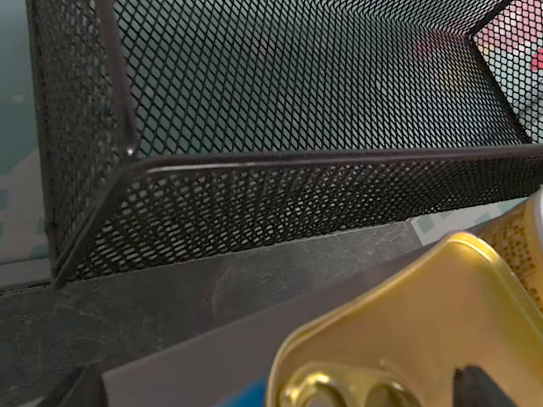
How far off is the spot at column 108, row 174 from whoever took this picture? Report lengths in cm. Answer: ~10.2 centimetres
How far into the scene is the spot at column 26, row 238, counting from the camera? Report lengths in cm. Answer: ~45.4 centimetres
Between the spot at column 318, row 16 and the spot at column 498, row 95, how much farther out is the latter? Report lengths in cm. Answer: ~7.0 centimetres
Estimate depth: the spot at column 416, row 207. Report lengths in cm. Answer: ~21.1 centimetres
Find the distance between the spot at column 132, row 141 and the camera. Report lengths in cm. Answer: ~9.4 centimetres
